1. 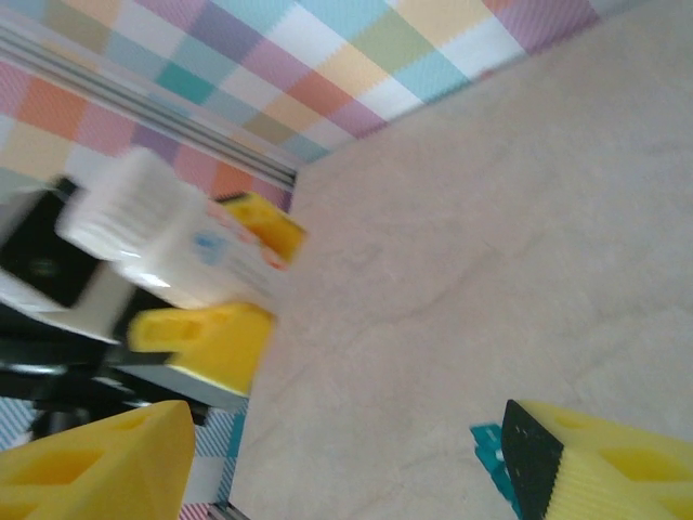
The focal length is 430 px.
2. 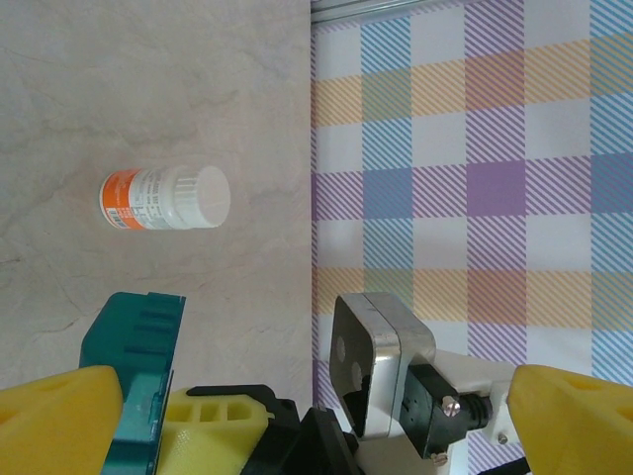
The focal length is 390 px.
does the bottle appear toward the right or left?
left
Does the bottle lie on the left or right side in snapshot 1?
left
